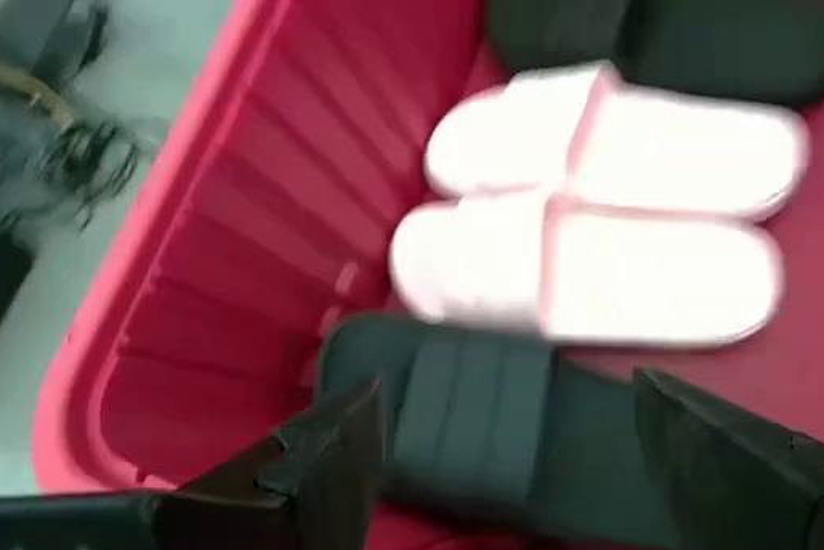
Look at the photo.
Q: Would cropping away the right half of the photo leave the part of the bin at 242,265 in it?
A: yes
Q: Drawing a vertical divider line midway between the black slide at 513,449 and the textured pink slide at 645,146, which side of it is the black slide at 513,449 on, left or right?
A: left
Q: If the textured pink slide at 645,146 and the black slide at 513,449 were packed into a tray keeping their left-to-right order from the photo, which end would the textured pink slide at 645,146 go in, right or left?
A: right
